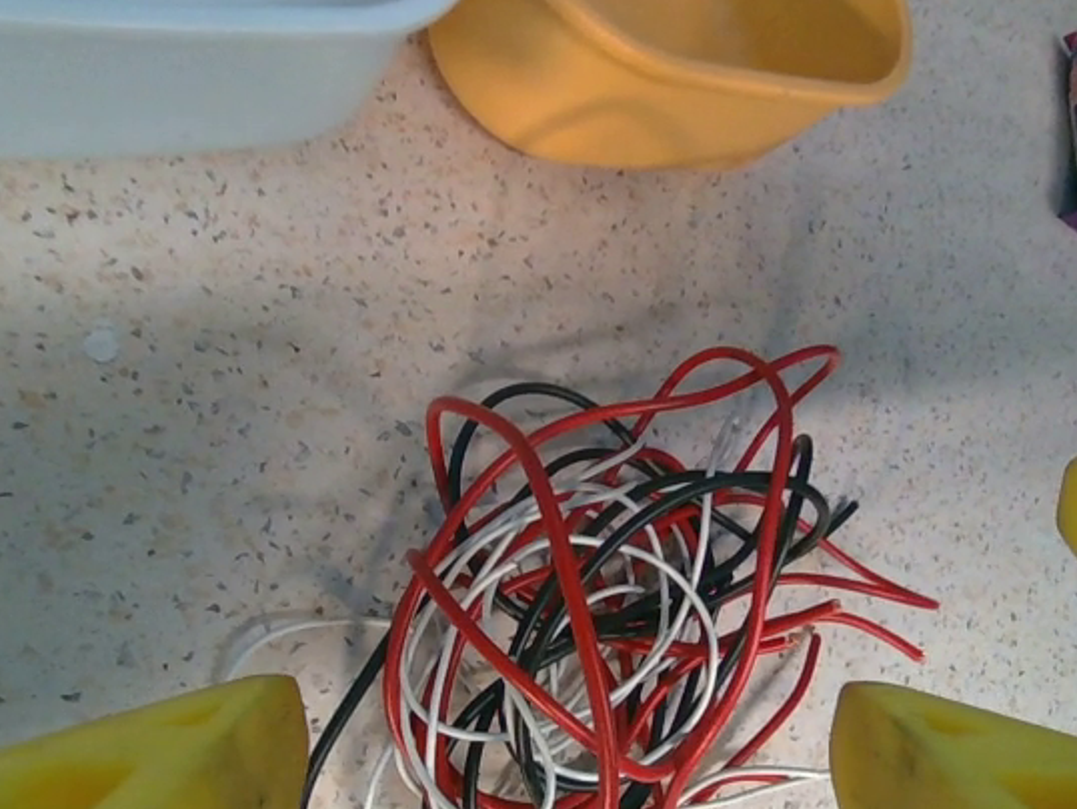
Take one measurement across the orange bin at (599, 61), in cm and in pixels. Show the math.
True size ≈ 15.1 cm
Edges: (437, 62), (907, 62)
Size in the image = 907 - 437 = 470 px
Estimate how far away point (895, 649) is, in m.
0.27
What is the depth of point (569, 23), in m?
0.18
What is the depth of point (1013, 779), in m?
0.07
